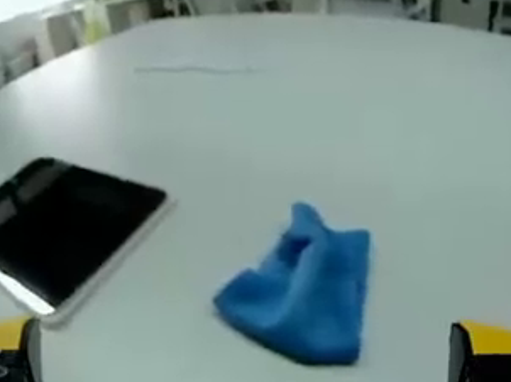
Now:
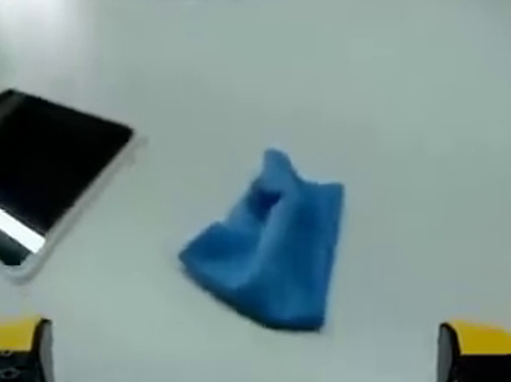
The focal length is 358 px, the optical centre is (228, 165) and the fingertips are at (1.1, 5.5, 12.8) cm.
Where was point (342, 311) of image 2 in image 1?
[375, 345]
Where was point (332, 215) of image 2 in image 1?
[360, 259]
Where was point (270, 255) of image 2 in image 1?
[302, 297]
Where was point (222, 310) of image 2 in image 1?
[254, 349]
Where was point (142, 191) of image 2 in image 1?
[176, 247]
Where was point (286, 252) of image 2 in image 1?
[317, 293]
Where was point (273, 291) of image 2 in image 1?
[305, 329]
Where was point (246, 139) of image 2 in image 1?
[273, 198]
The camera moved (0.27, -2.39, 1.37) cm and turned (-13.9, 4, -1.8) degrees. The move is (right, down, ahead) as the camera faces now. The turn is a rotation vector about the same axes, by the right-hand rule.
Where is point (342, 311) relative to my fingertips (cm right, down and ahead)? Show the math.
Match in image 1: (375, 345)
Lens distortion: too large to triangulate
Depth ≈ 19.2 cm
Right of the camera ≈ 6.7 cm
Down from the camera ≈ 8.7 cm
From the fingertips = (right, down, depth) - fingertips = (6.7, 8.7, 19.2) - (1.1, 5.5, 12.8) = (5.6, 3.2, 6.4) cm
Is that point where the fingertips would close? no
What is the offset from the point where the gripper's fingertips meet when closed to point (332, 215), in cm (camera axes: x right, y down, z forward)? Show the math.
Match in image 1: (360, 259)
Lens distortion: too large to triangulate
Depth ≈ 22.9 cm
Right of the camera ≈ 6.9 cm
Down from the camera ≈ 3.3 cm
From the fingertips = (right, down, depth) - fingertips = (6.9, 3.3, 22.9) - (1.1, 5.5, 12.8) = (5.8, -2.2, 10.1) cm
Is that point where the fingertips would close? no
